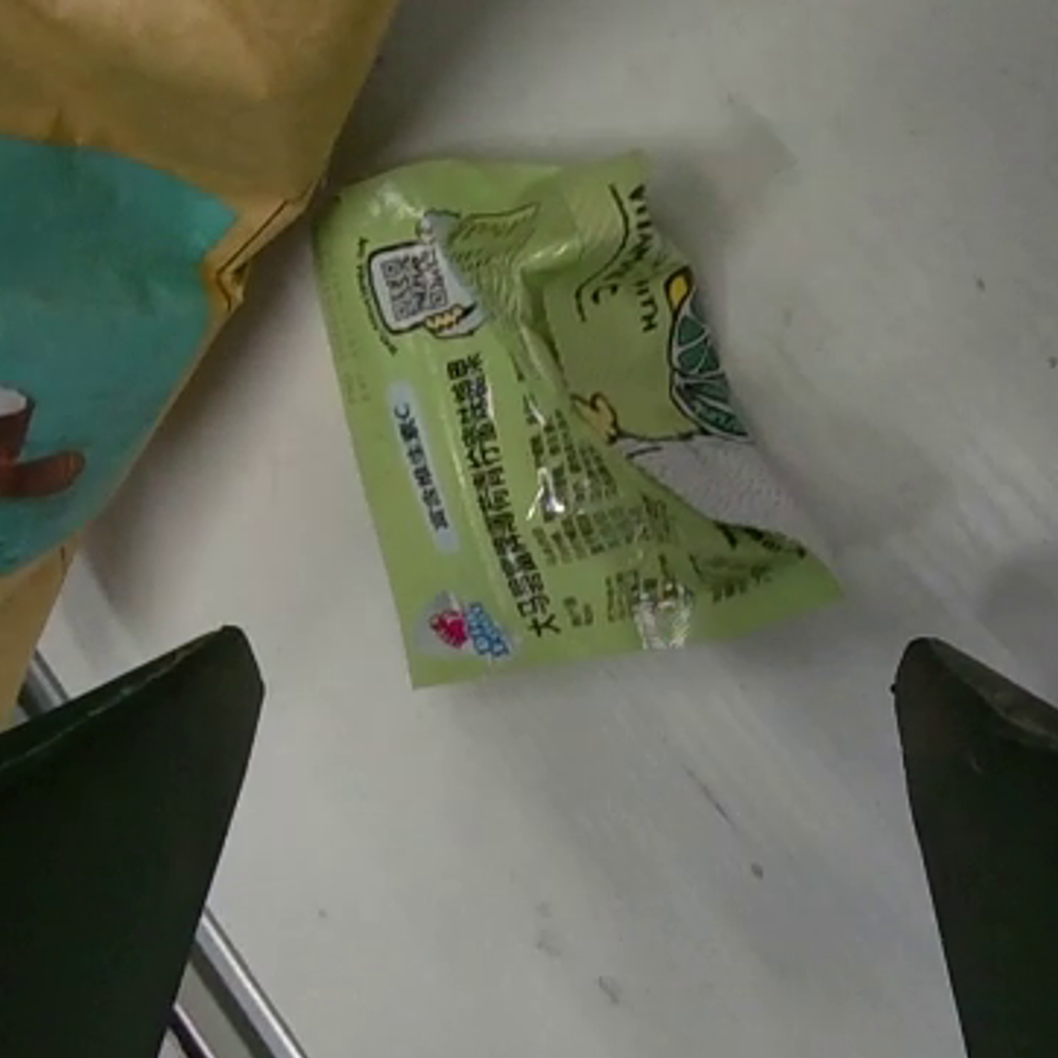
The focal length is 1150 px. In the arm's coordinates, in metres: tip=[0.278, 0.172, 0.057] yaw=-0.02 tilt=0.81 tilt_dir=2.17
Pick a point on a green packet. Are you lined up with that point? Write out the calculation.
Green packet: pixel (574, 498)
Spot straight below the gripper: (696, 598)
Gap right in the image ≈ -0.025 m
Gap up in the image ≈ 0.012 m
Image right, in the arm's axes = (cos(yaw), sin(yaw)) = (cos(-0.02), sin(-0.02)) = (1.000, -0.020)
Image up, in the arm's axes = (-sin(yaw), cos(yaw)) = (0.020, 1.000)
Move = gap right × image right + gap up × image up = -0.025 × (1.000, -0.020) + 0.012 × (0.020, 1.000) = (-0.025, 0.013) m
New position = tip + move = (0.278, 0.172) + (-0.025, 0.013) = (0.253, 0.185) m
Distance to move = √((-0.025)² + 0.013²) = 0.028 m
Lined up (within 0.02 m)? 0.028 ≥ 0.02, so no
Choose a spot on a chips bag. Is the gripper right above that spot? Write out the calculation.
Chips bag: pixel (27, 68)
Spot straight below the gripper: (696, 598)
Gap right in the image ≈ -0.072 m
Gap up in the image ≈ 0.076 m
Image right, in the arm's axes = (cos(yaw), sin(yaw)) = (cos(-0.02), sin(-0.02)) = (1.000, -0.020)
Image up, in the arm's axes = (-sin(yaw), cos(yaw)) = (0.020, 1.000)
Move = gap right × image right + gap up × image up = -0.072 × (1.000, -0.020) + 0.076 × (0.020, 1.000) = (-0.070, 0.077) m
New position = tip + move = (0.278, 0.172) + (-0.070, 0.077) = (0.208, 0.249) m
Distance to move = √((-0.070)² + 0.077²) = 0.104 m
Lined up (within 0.02 m)? 0.104 ≥ 0.02, so no
